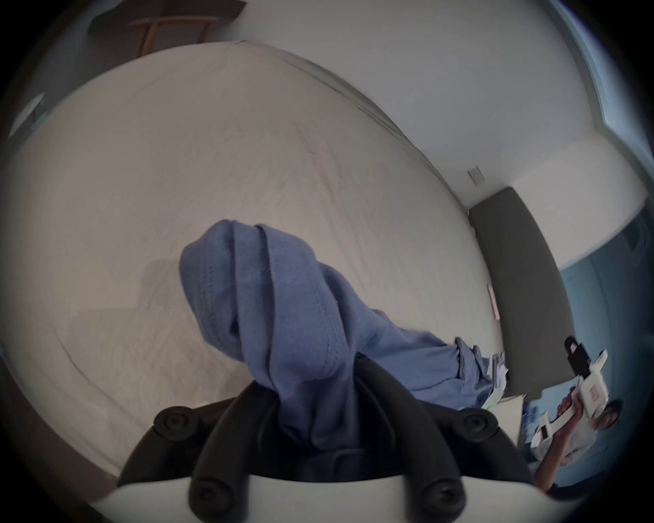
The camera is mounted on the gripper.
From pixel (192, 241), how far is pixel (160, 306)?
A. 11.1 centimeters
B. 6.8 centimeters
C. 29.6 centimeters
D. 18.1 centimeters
B
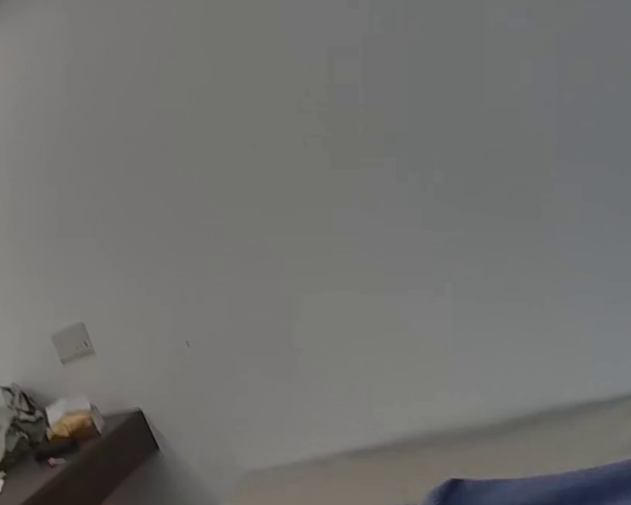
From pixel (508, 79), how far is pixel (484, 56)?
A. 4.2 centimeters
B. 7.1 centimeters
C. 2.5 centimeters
B
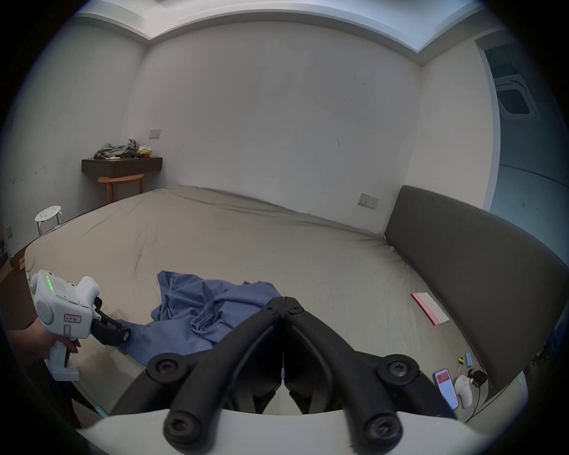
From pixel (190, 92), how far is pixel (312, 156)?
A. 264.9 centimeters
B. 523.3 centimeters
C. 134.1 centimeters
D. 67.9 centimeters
C
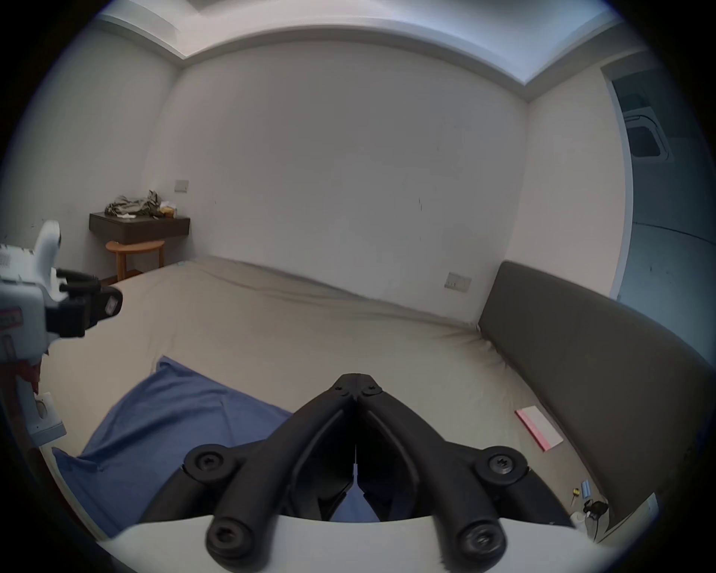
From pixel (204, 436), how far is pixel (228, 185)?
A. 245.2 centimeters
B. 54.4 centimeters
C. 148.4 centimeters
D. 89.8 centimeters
C
